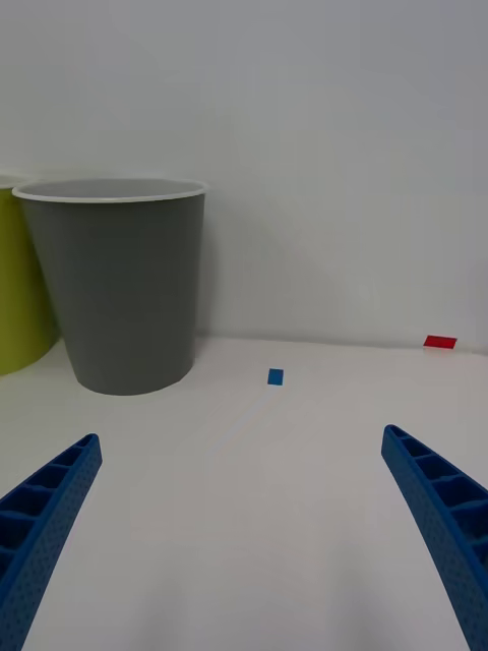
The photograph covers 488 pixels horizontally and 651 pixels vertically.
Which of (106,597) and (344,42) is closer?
(106,597)

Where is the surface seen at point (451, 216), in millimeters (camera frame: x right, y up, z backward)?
(276, 146, -516)

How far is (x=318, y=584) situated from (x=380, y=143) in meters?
0.470

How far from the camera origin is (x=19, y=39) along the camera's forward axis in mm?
472

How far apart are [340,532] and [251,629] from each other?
0.101 metres

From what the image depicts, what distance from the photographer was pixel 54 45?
1.545 ft

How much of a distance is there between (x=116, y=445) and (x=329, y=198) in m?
0.393

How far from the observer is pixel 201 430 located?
1.387ft

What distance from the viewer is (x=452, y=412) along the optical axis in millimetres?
461

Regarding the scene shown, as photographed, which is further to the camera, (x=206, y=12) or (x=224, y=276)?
(x=224, y=276)

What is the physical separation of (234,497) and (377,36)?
50.5cm

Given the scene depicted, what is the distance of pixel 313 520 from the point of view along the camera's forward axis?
12.83 inches

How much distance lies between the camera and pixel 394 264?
55.2 centimetres

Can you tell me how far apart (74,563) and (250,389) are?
0.868 ft

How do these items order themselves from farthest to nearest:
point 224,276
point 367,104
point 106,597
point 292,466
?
point 224,276 > point 367,104 > point 292,466 > point 106,597

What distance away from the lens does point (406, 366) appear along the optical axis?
55.1 cm

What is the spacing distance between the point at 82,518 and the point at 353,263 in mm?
443

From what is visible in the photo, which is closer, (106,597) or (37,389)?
(106,597)

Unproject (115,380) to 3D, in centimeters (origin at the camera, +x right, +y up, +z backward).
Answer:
(-14.4, -6.1, -46.3)

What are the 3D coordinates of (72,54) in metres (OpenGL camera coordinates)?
(-0.200, 0.329, -0.473)

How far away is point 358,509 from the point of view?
337 mm

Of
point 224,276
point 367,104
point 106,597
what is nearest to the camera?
point 106,597

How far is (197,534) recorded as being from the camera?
1.021 feet
